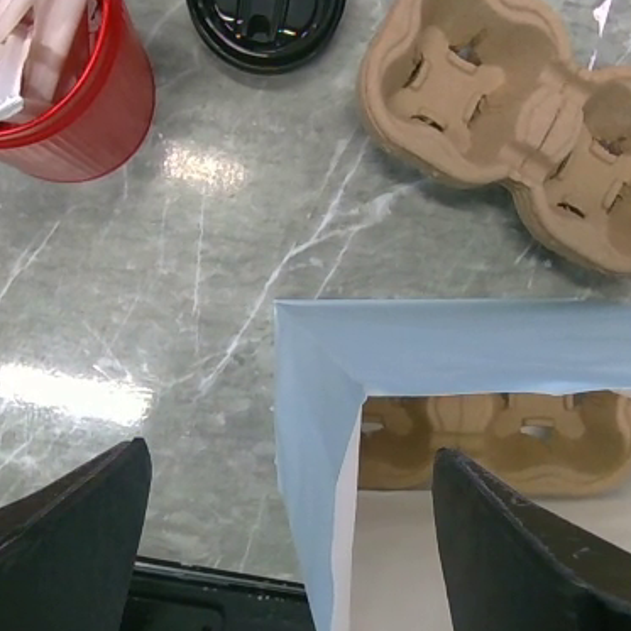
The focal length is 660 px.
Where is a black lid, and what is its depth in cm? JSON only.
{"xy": [263, 21], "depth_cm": 37.8}
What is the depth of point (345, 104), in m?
0.411
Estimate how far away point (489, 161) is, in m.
0.374
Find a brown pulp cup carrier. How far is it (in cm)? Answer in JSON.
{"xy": [477, 93], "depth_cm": 39.6}
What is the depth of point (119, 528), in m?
0.127
